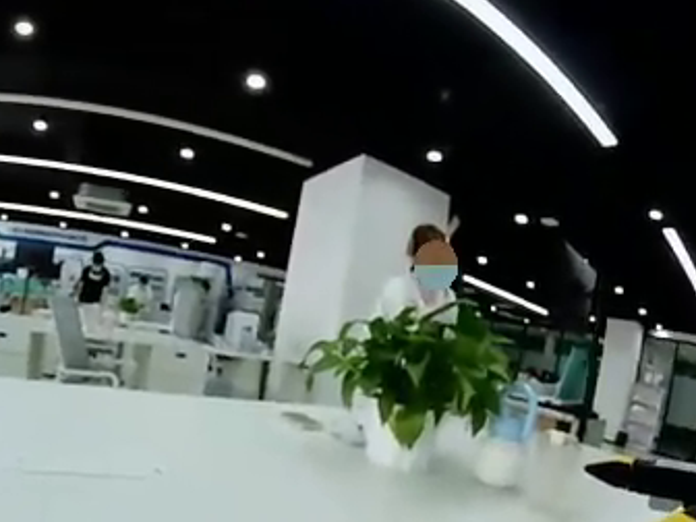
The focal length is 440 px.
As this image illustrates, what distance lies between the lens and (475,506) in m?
0.62

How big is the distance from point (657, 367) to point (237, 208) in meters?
5.96

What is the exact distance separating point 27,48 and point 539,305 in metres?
5.50

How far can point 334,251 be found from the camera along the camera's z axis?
3.48m

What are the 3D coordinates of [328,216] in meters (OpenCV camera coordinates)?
(-0.159, -0.380, 3.717)

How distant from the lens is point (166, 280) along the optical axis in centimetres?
487.1

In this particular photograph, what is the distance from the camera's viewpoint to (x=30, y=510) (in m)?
0.30

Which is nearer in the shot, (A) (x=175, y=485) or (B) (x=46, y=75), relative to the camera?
(A) (x=175, y=485)

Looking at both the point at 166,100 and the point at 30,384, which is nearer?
the point at 30,384

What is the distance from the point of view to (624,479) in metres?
0.27

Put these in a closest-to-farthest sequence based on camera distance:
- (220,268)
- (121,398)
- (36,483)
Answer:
(36,483) < (121,398) < (220,268)

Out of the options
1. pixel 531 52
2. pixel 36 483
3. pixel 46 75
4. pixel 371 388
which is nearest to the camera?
pixel 36 483

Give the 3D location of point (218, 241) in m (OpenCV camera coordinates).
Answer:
(-1.533, -0.269, 5.110)

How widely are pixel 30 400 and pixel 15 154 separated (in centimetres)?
471.6

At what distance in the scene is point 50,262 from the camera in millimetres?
4451

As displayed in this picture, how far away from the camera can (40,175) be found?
171.85 inches

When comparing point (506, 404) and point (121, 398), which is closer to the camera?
point (506, 404)

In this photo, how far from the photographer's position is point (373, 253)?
342.1 centimetres

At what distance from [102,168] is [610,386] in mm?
7045

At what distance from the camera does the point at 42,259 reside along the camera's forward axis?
440.8 cm

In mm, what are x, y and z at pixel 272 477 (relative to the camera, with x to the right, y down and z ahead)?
(-111, 328, 600)

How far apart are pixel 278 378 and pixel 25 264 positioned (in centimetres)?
355.4

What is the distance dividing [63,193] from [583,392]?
559.9 centimetres
